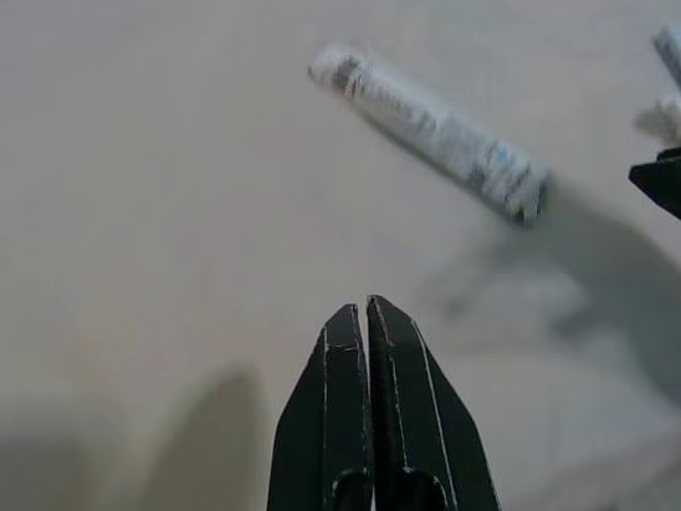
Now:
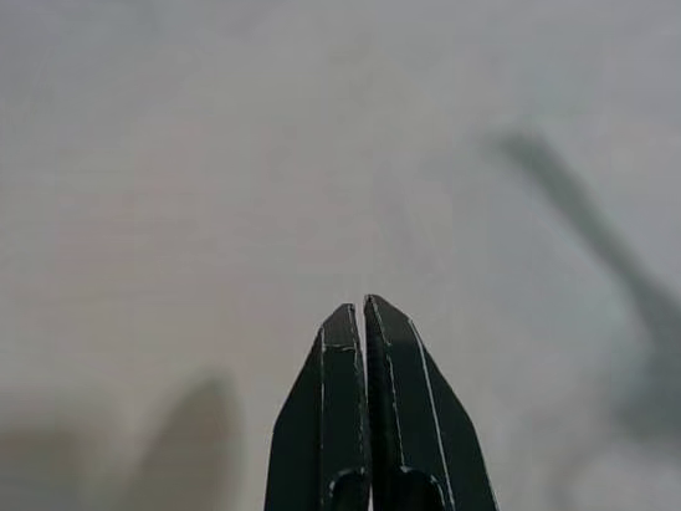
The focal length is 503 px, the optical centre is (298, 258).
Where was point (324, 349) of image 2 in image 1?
on the gripper
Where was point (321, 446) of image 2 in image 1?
on the gripper
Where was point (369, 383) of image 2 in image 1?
on the gripper
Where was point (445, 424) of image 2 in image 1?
on the gripper
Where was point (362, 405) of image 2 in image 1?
on the gripper
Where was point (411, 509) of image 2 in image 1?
on the gripper
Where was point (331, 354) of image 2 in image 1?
on the gripper
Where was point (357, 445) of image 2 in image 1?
on the gripper
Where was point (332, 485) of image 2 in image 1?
on the gripper
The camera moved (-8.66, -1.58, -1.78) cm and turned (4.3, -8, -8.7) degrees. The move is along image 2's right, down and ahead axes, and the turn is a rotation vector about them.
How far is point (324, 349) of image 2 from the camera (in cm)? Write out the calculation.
Same point in image 1: it moves with the camera, so can't triangulate
Depth ≈ 8.4 cm
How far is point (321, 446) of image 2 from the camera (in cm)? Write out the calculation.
Same point in image 1: it moves with the camera, so can't triangulate
Depth ≈ 6.9 cm
